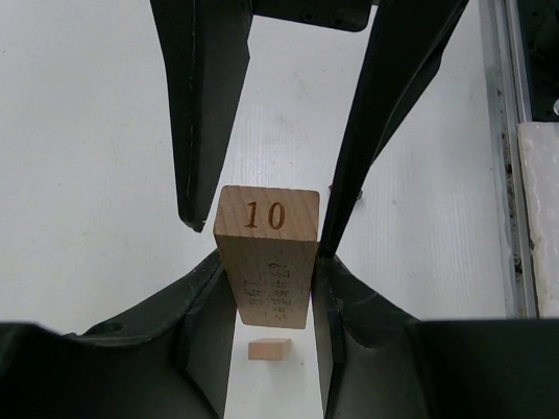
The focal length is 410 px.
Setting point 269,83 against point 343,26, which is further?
point 269,83

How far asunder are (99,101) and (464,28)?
0.491m

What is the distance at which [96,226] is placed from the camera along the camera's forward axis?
49.9 centimetres

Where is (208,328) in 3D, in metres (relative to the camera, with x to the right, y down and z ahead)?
(-0.016, 0.026, 0.090)

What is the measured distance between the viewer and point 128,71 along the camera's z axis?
0.553 m

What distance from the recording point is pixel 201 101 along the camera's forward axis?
0.100 meters

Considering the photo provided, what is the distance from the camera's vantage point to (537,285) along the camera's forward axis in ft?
1.429

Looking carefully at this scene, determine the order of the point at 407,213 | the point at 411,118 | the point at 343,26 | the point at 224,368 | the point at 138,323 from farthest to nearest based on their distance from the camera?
the point at 411,118 → the point at 407,213 → the point at 343,26 → the point at 224,368 → the point at 138,323

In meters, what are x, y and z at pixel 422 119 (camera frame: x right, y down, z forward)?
(0.176, -0.110, 0.493)

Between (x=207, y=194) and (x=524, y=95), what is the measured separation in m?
0.503

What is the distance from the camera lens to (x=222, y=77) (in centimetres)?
11.1

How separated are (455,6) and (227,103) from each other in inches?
2.55

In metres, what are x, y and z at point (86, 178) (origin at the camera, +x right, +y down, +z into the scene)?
(-0.244, -0.039, 0.517)

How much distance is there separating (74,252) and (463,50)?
1.792 ft

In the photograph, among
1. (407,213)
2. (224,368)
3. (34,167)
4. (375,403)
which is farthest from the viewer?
(34,167)

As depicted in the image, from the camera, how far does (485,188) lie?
1.522 ft

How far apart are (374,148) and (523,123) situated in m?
0.471

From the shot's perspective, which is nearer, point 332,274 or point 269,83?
point 332,274

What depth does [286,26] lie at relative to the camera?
0.549 meters

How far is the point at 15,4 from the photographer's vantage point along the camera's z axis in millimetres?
600

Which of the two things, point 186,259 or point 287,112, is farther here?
point 287,112

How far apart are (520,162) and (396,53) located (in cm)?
46.8

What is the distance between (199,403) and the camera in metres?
0.079
